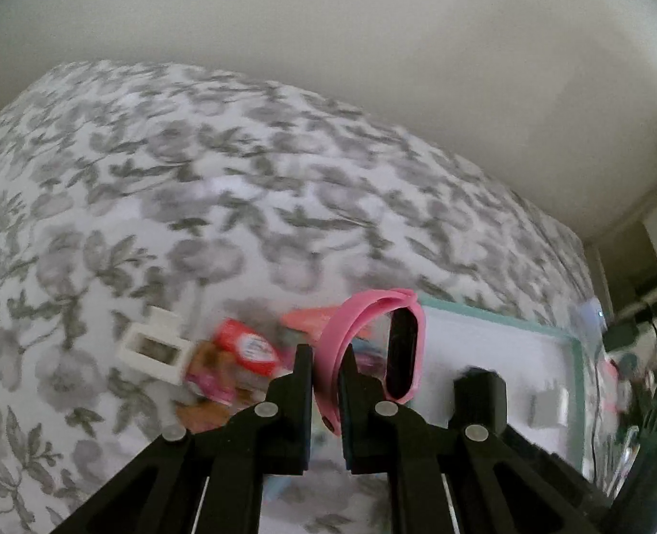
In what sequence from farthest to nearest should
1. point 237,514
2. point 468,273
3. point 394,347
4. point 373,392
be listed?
point 468,273 > point 394,347 > point 373,392 > point 237,514

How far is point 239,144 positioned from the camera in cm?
31.9

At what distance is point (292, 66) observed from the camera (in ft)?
1.339

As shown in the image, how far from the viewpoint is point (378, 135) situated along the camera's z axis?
39.9 centimetres

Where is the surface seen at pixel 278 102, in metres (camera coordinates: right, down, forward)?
(-0.072, -0.242, 0.379)

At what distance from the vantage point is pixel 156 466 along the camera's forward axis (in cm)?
5.2

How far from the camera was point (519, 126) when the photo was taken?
1.307 ft

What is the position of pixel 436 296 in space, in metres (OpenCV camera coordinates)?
(0.113, 0.030, 0.293)

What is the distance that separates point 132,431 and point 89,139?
1.163 feet

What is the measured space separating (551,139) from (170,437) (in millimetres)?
631

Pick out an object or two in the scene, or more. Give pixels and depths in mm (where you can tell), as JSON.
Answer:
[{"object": "pink band", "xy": [360, 331]}, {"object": "plain off-white wall", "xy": [369, 33], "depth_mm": 345}, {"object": "grey floral bedspread", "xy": [177, 197], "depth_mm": 254}]

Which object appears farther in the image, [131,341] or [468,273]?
[468,273]

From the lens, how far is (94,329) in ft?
0.601

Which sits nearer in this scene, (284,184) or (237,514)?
(237,514)

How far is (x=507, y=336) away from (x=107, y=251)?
43.1cm

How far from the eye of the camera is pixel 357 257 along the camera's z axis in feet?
0.941

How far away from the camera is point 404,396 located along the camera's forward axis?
127 mm

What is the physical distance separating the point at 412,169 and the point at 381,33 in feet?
0.746
